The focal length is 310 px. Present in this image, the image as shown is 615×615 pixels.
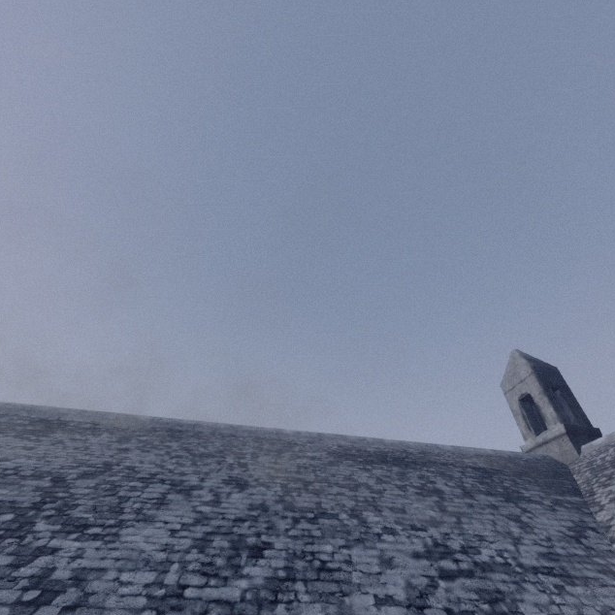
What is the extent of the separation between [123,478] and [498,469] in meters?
8.91

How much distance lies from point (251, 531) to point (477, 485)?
17.9 ft

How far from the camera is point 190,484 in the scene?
5833mm

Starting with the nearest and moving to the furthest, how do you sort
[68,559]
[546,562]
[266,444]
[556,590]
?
1. [68,559]
2. [556,590]
3. [546,562]
4. [266,444]

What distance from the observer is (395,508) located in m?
5.85

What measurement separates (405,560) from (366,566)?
682 mm

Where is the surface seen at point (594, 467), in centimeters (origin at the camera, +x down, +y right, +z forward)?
(415, 738, 799)

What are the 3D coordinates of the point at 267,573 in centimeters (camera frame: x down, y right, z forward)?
(349, -53, 404)

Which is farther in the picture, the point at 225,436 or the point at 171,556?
the point at 225,436

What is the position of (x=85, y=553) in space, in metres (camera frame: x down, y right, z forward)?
(3.19, -2.86, 3.99)

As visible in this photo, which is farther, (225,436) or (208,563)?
(225,436)

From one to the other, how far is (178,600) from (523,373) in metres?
12.3

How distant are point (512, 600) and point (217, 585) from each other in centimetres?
391

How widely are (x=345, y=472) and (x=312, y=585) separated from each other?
3.19 metres

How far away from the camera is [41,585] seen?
3486mm

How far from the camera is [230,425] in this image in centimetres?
867

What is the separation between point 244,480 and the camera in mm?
6200

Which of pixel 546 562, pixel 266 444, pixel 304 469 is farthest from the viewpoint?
pixel 266 444

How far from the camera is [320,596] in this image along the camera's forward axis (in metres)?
3.84

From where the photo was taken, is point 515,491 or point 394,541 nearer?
point 394,541

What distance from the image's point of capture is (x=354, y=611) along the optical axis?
12.1 feet

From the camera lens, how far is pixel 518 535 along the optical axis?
5.55 meters

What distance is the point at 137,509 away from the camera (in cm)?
495
